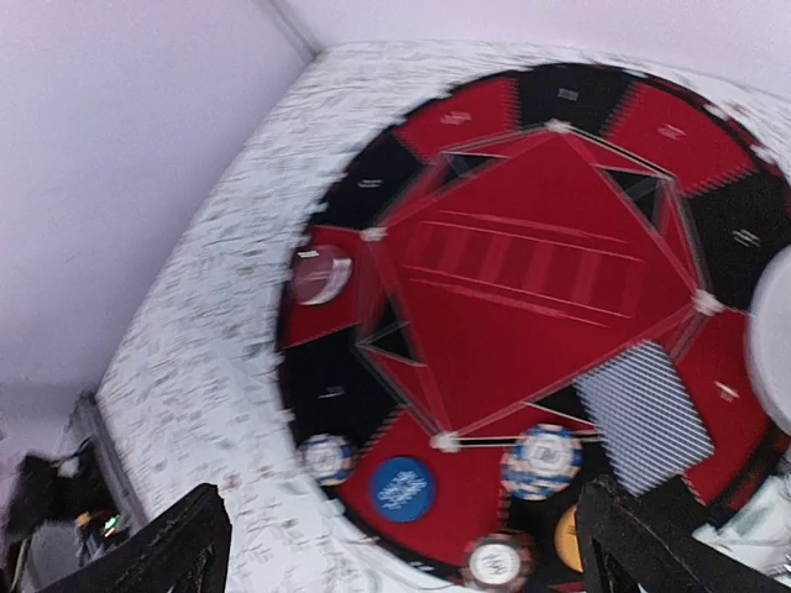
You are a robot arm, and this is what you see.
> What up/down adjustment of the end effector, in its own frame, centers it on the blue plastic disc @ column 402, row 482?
15.6 cm down.
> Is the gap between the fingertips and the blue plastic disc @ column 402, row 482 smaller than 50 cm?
Yes.
